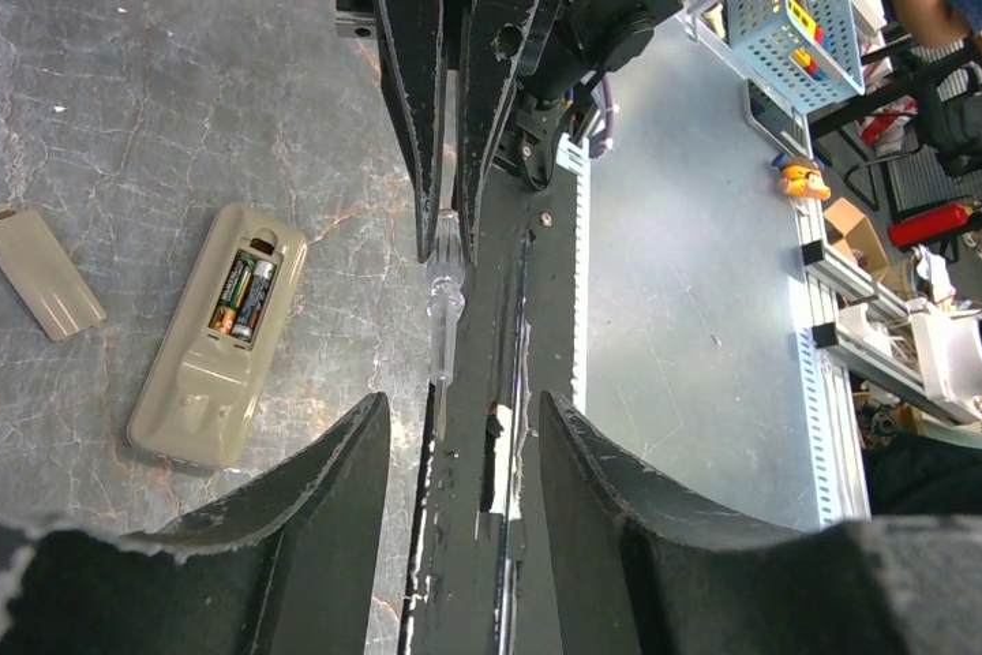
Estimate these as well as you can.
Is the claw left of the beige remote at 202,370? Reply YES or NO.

NO

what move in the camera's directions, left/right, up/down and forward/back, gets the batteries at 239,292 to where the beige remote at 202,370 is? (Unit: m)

0.007 m to the left, then 0.037 m down, then 0.024 m back

